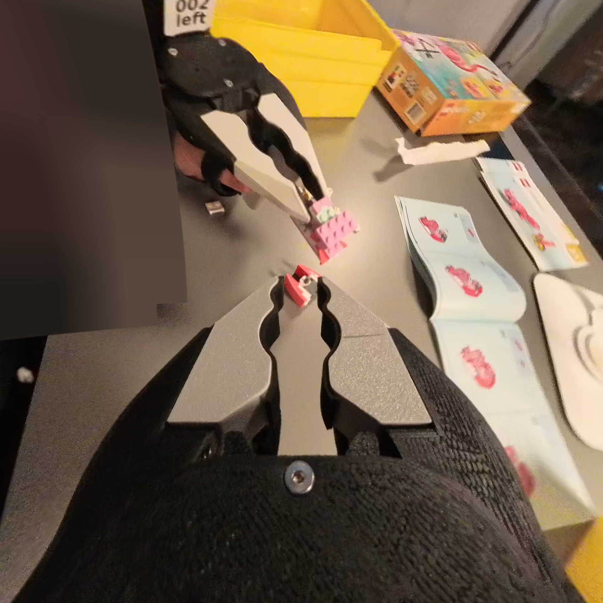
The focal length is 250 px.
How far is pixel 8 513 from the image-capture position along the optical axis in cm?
15.0

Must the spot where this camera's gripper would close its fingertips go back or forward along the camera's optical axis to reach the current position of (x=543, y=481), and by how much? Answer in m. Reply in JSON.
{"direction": "forward", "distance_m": 0.088}

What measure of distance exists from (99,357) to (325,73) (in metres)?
0.416

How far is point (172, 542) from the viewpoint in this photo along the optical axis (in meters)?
0.042

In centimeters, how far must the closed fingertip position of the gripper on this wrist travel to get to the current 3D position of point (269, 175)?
8.1

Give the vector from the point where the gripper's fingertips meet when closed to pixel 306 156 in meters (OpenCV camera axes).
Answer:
(0.004, -0.095, 0.037)

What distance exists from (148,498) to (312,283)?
0.708 ft

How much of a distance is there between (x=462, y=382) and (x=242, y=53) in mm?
358

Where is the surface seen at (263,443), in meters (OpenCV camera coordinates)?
(-0.030, 0.111, 0.198)

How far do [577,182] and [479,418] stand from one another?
338.8cm

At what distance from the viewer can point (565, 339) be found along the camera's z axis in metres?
0.328

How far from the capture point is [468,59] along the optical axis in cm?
48.7

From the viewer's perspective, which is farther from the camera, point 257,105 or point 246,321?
point 257,105

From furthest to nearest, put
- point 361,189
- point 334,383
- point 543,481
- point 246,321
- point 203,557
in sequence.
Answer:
point 361,189, point 543,481, point 246,321, point 334,383, point 203,557

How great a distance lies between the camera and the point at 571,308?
357mm

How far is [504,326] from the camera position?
0.311 m

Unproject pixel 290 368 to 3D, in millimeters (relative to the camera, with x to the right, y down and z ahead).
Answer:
(-10, 61, 228)

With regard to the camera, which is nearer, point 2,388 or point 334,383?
point 334,383

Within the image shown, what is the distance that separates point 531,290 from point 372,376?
416 mm

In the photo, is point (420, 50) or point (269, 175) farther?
point (420, 50)

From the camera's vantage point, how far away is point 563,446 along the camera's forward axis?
0.264 meters

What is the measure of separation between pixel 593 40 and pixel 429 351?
4046 millimetres

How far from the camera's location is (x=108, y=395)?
18.6cm

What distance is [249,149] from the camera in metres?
0.179

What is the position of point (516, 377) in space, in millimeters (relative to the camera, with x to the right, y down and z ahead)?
(242, 86, 285)

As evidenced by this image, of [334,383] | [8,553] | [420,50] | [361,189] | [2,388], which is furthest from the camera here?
[420,50]

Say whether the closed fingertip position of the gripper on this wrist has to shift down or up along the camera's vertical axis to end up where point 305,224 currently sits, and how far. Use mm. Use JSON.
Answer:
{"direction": "up", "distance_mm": 47}
